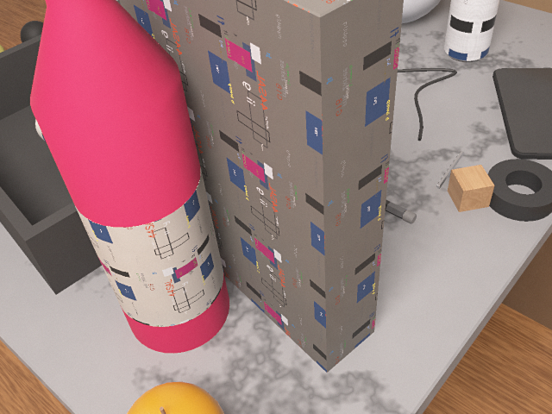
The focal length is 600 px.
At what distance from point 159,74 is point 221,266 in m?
0.190

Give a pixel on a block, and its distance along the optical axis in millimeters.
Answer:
(470, 188), 551 millimeters

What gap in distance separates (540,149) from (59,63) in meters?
0.483

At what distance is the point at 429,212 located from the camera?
57.3cm

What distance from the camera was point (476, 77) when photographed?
715 mm

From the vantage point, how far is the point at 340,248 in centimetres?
37.0

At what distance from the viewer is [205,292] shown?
17.88 inches

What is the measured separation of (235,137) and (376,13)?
129 millimetres

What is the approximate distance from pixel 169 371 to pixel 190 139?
8.02 inches

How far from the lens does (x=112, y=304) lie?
0.525 metres

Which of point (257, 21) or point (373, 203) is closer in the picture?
point (257, 21)

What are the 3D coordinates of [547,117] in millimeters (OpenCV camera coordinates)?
(287, -94, 643)

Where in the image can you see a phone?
[539,115]

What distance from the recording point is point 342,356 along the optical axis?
47.0cm

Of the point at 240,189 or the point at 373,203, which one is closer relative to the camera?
the point at 373,203

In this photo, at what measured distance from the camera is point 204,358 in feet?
1.581

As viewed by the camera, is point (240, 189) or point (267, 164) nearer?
point (267, 164)

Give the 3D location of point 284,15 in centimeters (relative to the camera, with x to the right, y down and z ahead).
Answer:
(0.4, -8.5, 26.6)

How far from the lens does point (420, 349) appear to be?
1.557ft
